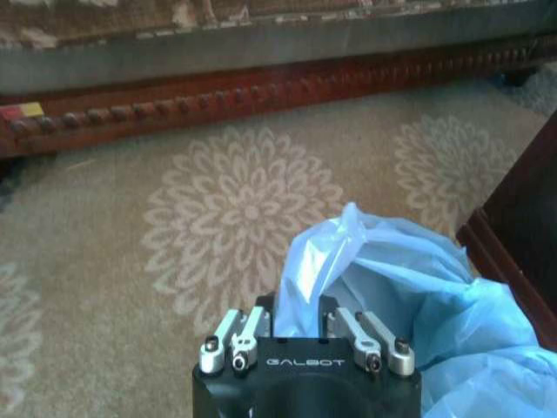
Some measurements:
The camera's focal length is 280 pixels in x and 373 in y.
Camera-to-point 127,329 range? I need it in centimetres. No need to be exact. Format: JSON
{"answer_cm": 47}
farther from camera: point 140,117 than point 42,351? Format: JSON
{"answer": true}
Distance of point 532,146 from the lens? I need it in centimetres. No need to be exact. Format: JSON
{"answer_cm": 51}
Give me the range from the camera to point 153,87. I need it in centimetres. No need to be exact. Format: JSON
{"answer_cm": 55}
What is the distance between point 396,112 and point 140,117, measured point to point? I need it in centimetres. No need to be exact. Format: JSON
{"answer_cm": 72}
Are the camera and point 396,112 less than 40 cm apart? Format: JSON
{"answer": false}
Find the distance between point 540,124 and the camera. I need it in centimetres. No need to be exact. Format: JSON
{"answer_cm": 96}
